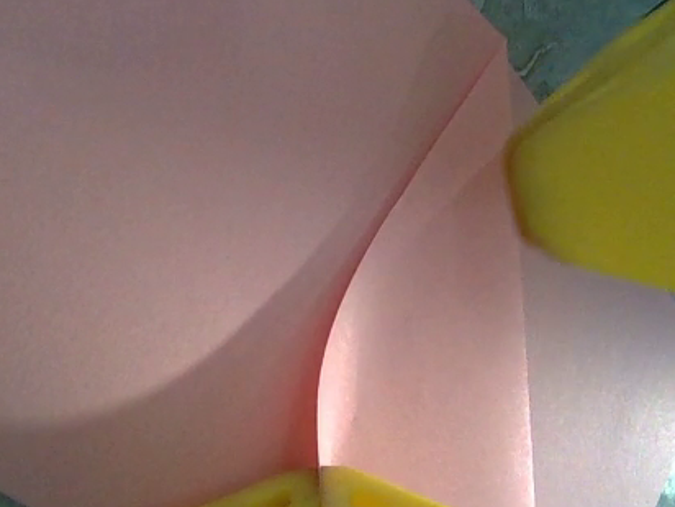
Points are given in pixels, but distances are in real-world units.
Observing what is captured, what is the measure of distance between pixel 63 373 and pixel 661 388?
0.414ft

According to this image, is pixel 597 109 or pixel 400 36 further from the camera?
pixel 400 36

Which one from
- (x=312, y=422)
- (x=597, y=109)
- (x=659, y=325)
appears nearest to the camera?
(x=597, y=109)

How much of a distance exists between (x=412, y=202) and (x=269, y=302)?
1.16 inches

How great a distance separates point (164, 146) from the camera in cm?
8.1

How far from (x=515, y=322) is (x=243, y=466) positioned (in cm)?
5.6

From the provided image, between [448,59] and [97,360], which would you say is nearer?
[97,360]

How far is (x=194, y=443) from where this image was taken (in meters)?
0.084

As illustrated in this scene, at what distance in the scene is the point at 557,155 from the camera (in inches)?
2.98

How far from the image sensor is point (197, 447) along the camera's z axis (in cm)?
8.5

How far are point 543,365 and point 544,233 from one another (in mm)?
49

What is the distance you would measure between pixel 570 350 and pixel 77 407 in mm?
92

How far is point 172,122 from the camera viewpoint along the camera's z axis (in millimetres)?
82

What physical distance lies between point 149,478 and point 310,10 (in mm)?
68

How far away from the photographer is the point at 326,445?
9.6 cm

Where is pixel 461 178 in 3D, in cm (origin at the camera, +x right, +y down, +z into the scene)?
(2.1, -1.3, 10.9)

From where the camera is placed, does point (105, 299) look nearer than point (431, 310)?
Yes

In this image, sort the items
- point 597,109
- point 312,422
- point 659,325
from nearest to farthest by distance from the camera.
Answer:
point 597,109
point 312,422
point 659,325

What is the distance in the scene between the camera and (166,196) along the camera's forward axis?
82mm

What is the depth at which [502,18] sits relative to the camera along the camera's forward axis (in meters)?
0.114

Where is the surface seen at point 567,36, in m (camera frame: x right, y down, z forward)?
(0.043, -0.041, 0.123)

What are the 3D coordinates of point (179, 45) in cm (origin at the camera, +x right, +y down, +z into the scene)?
(-2.0, -2.7, 8.2)

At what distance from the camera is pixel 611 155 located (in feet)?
0.233
